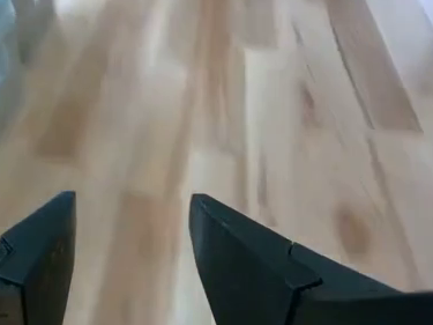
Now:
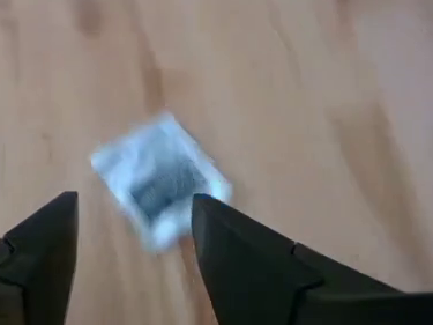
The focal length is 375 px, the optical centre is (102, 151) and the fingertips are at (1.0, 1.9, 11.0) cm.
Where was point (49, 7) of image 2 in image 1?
[308, 215]
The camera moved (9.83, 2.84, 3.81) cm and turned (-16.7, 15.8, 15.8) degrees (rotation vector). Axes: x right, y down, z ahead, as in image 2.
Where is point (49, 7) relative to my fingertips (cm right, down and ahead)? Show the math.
In image 1: (308, 215)
Lens distortion: small
Without the rotation = (308, 215) rotated by (16.7, -15.8, -15.8) degrees = (185, 65)
Parallax in x = 185 - 49 = 136 px
Pixels from centre = 185 - 102 = 83 px
Depth = (focal length · move right - pixels from centre · move ahead) / parallax = (375 · 9.83 - 83 · 3.81) / 136 = (3686.25 - 316.23) / 136 = 3370.02 / 136 = 24.8 cm
Right of the camera = (x - centre x) · depth / focal length = (49 - 102) · 24.8 / 375 = -3.5 cm
Down from the camera = (y - centre y) · depth / focal length = (7 - 151) · 24.8 / 375 = -9.5 cm
From the fingertips = (right, down, depth) - fingertips = (-3.5, -9.5, 24.8) - (1.0, 1.9, 11.0) = (-4.5, -11.4, 13.8) cm
Between the fingers? no
